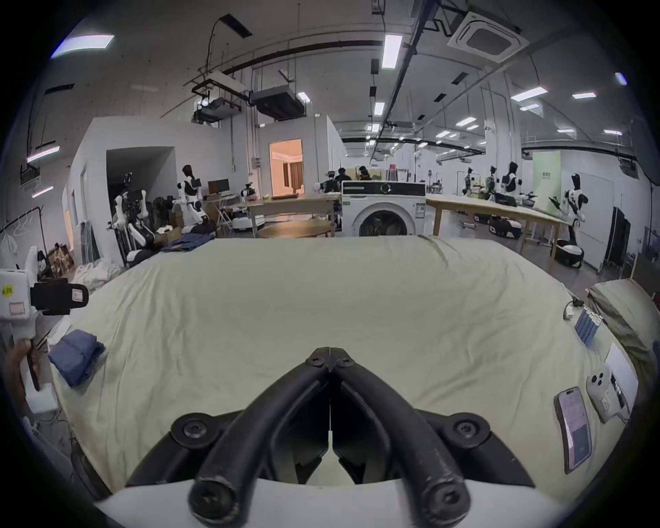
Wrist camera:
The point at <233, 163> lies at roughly 5.11m from the camera.
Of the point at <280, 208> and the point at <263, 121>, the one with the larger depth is the point at <263, 121>.
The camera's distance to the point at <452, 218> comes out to 4.43m.
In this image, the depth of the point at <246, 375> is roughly 0.26m.
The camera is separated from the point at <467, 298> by 0.41m.
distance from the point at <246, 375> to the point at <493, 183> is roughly 5.74m
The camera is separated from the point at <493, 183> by 3.47m.
